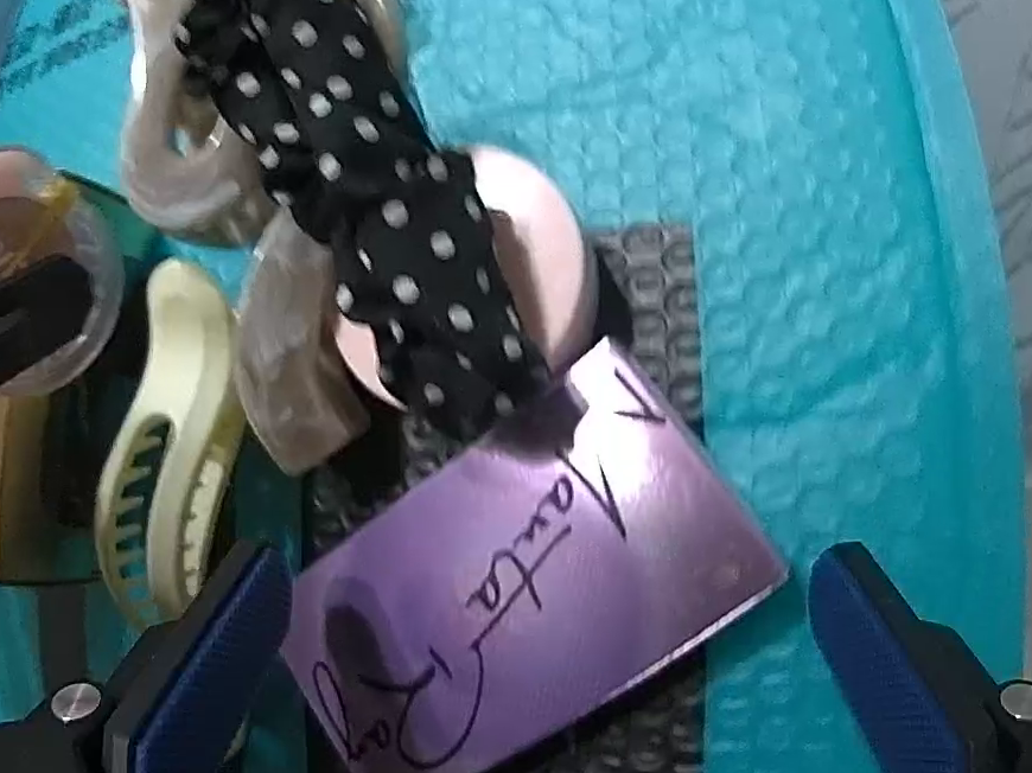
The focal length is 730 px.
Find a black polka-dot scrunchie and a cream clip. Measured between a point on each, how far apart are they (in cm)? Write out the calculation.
Black polka-dot scrunchie: pixel (292, 65), depth ≈ 10.4 cm
Cream clip: pixel (173, 455), depth ≈ 12.2 cm
Gap across the image ≈ 7.1 cm
Depth gap = 12.2 - 10.4 = 1.8 cm
Distance = sqrt(gap across the image^2 + depth gap^2) = sqrt(7.1^2 + 1.8^2) = 7.3 cm
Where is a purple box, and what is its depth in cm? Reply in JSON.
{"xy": [581, 547], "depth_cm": 11.5}
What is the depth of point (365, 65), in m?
0.108
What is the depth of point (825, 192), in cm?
13.1
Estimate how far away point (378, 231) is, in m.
0.103
